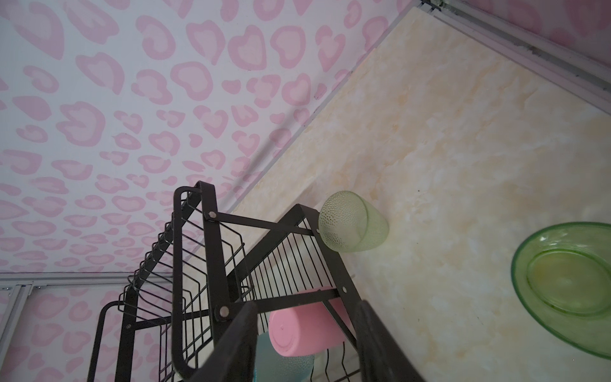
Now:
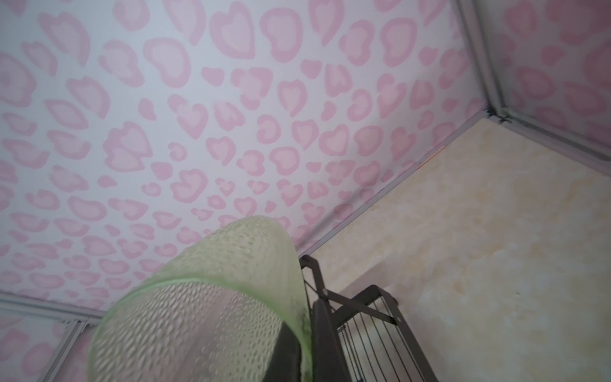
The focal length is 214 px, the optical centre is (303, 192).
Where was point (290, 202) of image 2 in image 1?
[217, 133]
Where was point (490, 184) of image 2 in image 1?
[410, 85]
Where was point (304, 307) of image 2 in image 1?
moved
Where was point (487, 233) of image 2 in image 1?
[402, 138]
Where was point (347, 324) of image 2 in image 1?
[281, 245]
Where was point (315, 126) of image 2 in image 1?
[217, 30]
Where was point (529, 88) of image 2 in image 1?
out of view
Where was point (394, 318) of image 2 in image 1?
[312, 230]
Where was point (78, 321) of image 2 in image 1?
[22, 285]
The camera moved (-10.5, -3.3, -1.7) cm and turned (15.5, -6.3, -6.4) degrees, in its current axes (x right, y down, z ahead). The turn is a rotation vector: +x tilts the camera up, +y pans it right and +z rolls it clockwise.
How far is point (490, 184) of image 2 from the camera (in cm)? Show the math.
In image 1: (410, 85)
Lens distortion: small, but non-square pixels can throw off triangulation
Depth ≈ 39.2 cm
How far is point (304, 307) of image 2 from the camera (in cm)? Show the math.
In image 1: it moved, so can't triangulate
Depth ≈ 8.4 cm
